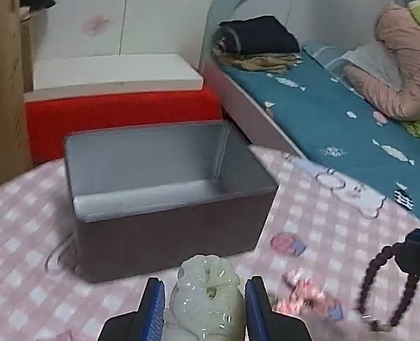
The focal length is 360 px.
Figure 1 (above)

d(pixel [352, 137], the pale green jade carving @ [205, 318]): 116cm
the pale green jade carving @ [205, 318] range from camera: 12cm
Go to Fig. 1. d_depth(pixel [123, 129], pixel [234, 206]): 4cm
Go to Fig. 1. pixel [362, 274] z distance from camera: 29cm
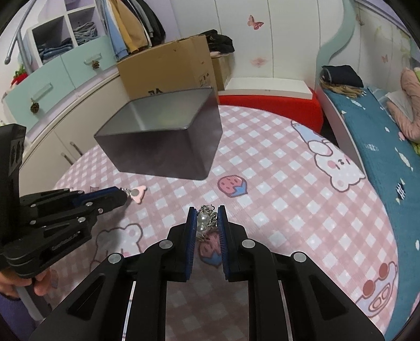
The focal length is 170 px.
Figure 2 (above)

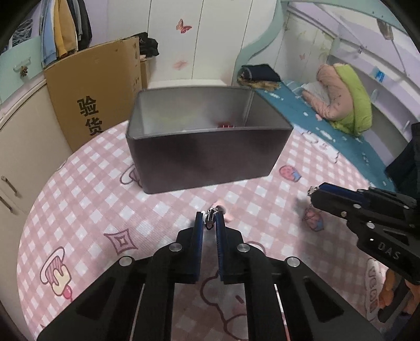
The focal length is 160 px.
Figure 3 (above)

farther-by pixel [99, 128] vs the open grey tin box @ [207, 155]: 54cm
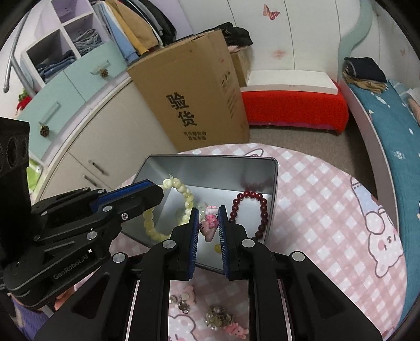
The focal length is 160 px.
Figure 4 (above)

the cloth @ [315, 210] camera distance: 15cm
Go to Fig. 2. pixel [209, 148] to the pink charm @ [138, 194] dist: 10cm
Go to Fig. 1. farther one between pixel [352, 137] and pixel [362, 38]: pixel [362, 38]
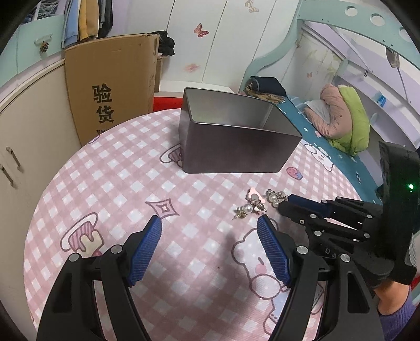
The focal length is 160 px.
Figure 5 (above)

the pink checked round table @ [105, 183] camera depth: 15cm
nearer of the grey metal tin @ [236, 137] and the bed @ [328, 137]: the grey metal tin
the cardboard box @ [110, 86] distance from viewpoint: 57cm
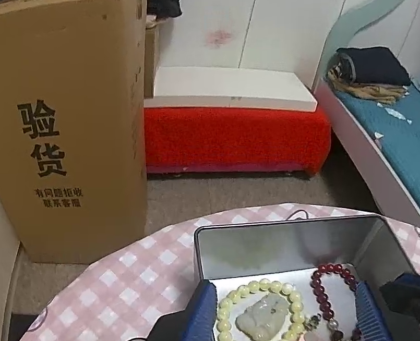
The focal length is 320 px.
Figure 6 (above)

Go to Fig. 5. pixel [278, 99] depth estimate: 127cm
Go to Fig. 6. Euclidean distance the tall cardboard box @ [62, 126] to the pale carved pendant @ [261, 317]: 69cm
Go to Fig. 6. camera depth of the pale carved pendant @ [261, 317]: 22cm
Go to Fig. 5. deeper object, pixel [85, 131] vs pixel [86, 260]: pixel [85, 131]
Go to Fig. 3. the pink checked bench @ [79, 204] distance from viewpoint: 13cm
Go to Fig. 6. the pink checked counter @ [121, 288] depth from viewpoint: 24cm
